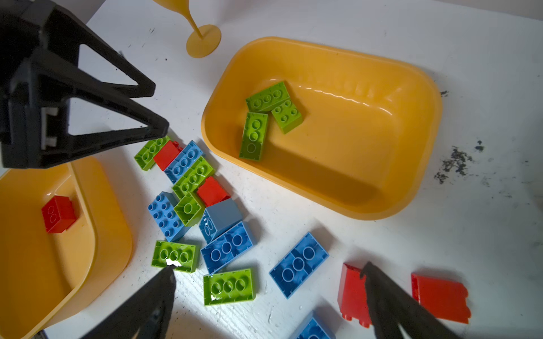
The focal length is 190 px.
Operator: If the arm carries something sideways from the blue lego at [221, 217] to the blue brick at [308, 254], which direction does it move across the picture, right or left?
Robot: right
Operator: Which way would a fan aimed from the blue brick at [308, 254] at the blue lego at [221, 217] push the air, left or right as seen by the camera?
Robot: left
